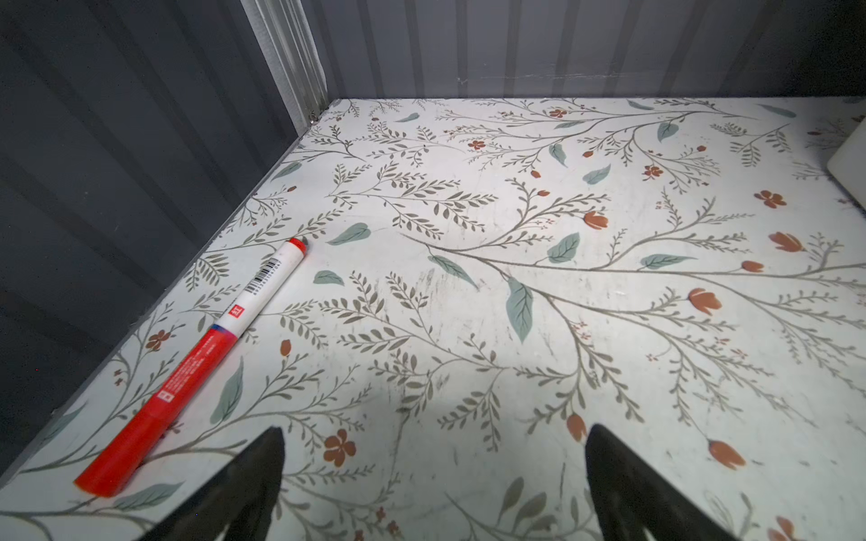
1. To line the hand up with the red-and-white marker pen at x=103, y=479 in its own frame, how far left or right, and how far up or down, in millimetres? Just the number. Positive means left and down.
[142, 47]
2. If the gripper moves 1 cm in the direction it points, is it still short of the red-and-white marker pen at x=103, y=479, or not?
yes
